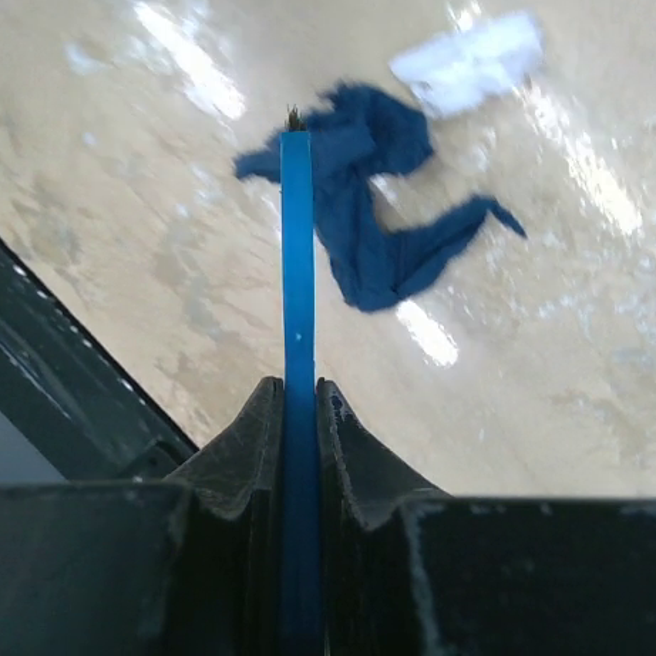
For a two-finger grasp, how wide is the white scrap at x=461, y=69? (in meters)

0.04 m wide.

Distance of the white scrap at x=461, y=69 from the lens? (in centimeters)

Roughly 28 cm from the viewpoint.

